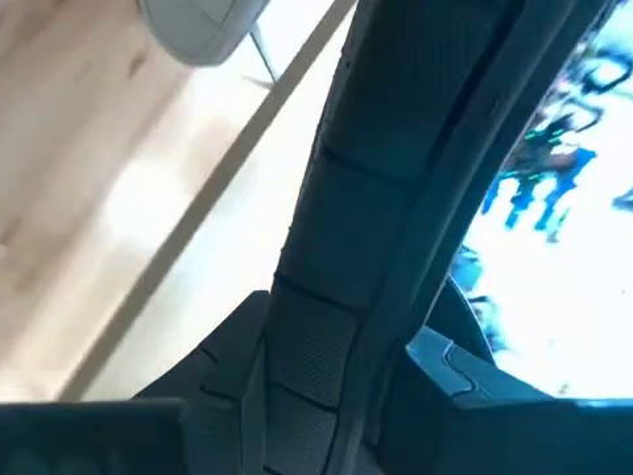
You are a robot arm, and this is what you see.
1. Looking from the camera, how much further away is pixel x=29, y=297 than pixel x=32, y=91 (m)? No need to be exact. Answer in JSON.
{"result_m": 0.07}
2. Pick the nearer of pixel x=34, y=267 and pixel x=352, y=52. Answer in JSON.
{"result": "pixel x=352, y=52"}
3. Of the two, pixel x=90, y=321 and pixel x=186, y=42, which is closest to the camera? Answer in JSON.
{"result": "pixel x=186, y=42"}
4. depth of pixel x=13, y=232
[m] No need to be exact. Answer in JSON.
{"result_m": 0.28}
